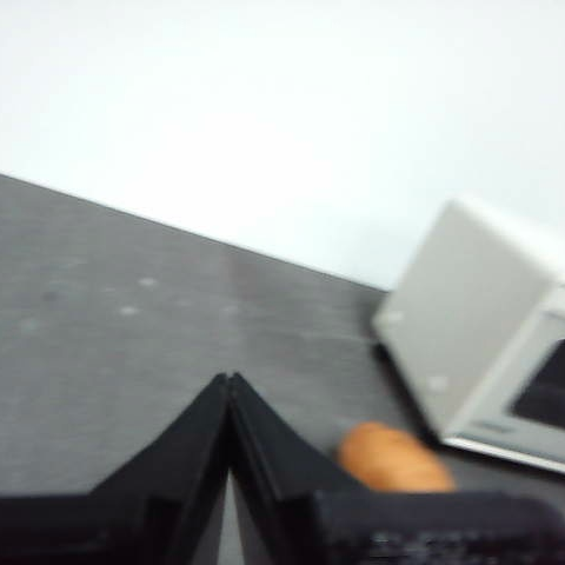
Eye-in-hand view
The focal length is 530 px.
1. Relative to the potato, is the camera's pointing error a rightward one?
No
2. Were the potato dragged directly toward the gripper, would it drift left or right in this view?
Left
